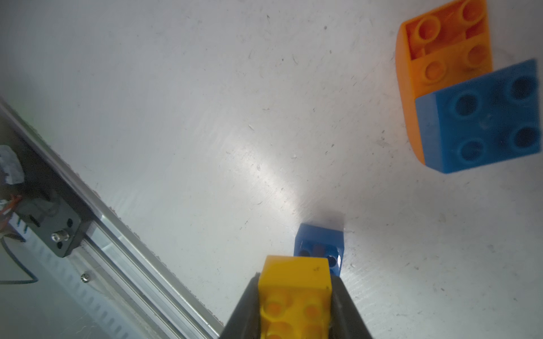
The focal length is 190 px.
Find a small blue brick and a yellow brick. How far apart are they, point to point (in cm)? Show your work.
Small blue brick: pixel (478, 117), depth ≈ 7.0 cm
Yellow brick: pixel (297, 321), depth ≈ 7.5 cm
Offset in the image plane ≈ 9.9 cm
Depth offset = 7.5 − 7.0 = 0.5 cm
Distance = √(offset in the image plane² + depth offset²) = √(9.9² + 0.5²) = 9.9 cm
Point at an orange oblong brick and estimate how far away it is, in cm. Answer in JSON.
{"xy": [444, 54], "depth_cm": 8.1}
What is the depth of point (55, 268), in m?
0.222
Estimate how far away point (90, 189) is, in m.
0.182
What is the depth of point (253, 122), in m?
0.129
